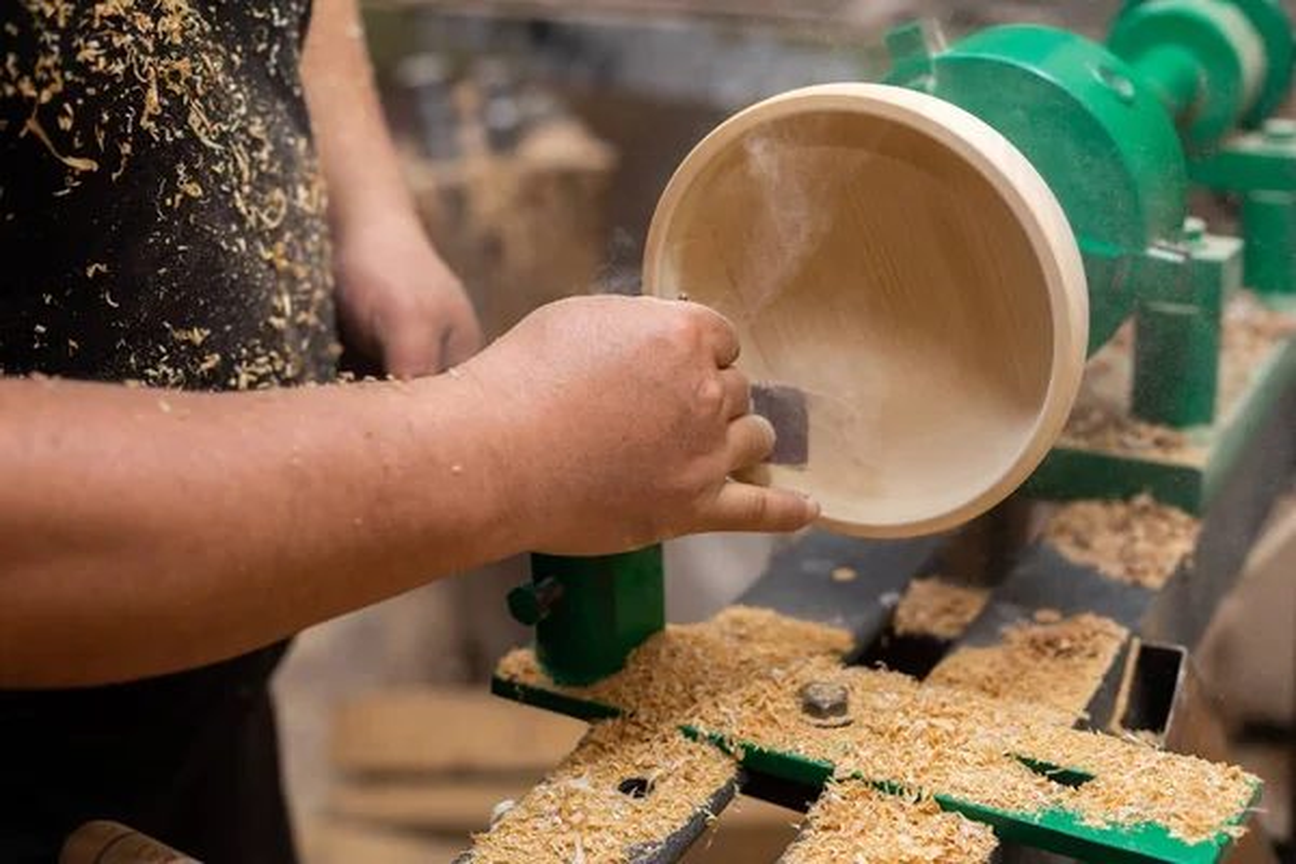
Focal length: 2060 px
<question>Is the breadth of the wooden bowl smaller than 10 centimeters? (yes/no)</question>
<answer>no</answer>
